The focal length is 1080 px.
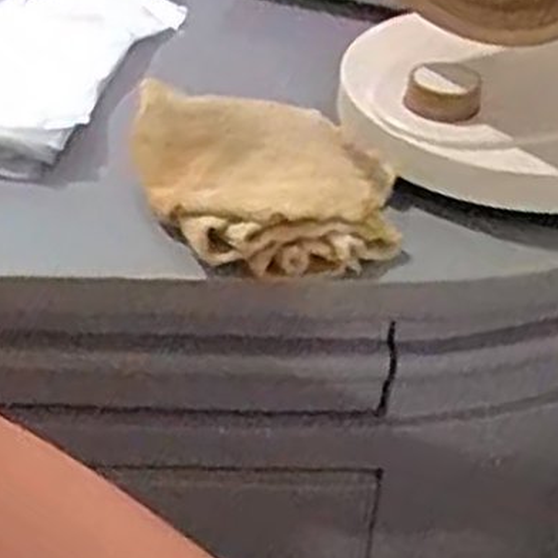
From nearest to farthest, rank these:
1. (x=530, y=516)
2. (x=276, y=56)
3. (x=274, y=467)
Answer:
(x=274, y=467)
(x=530, y=516)
(x=276, y=56)

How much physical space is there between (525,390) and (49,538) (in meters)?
0.302

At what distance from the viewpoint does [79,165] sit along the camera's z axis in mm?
568

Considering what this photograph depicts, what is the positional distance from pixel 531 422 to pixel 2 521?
1.097ft

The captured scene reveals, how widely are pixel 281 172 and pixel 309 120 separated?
0.048 meters

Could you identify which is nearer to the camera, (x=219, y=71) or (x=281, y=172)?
(x=281, y=172)

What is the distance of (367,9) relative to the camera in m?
0.756

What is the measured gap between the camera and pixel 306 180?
0.530m

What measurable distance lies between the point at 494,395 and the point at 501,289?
0.086 meters

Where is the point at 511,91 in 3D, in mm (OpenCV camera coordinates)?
(136, -110, 648)

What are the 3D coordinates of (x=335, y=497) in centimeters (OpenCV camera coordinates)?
(3.1, 12.3, 60.8)

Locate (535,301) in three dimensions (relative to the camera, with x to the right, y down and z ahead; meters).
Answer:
(0.128, 0.011, 0.548)

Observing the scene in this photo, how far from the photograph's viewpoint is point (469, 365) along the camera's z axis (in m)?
0.570

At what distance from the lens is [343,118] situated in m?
0.584

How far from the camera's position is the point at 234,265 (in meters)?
0.509

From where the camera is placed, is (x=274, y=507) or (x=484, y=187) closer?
(x=484, y=187)

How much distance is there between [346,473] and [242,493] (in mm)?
59

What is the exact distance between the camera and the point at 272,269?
506 millimetres

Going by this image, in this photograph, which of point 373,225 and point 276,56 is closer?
point 373,225

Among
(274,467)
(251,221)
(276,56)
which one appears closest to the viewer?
(251,221)

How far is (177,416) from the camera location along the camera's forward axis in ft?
1.903

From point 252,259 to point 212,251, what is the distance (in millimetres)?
20

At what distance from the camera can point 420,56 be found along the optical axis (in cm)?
59.1
